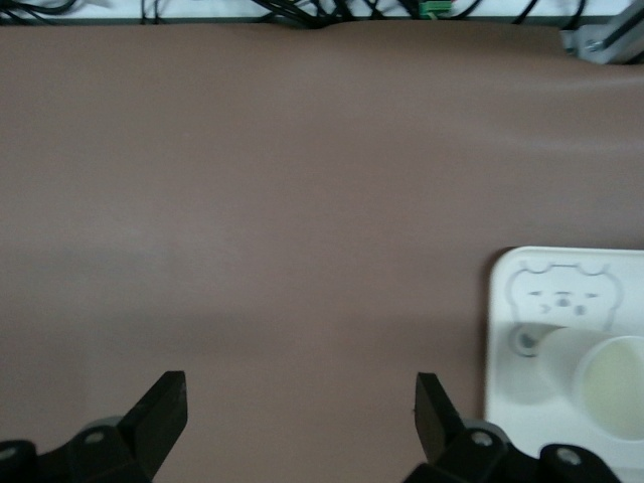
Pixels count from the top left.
does the camera sit more than 15 cm from the tray at (501, 332)
Reply YES or NO.
YES
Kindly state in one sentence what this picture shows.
The picture shows a robot gripper over a brown surface, with a white cup on a white tray to the right and black cables along the far edge.
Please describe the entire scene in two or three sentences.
A mostly empty brown surface is seen from above, with two black gripper fingers reaching in from the bottom edge. At the lower right, a white cup rests on a white tray that bears a simple line drawing of an animal's face. Black cables, a small green connector and a metallic part are visible along the top edge.
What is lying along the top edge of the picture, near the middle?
It is a bundle of black cables.
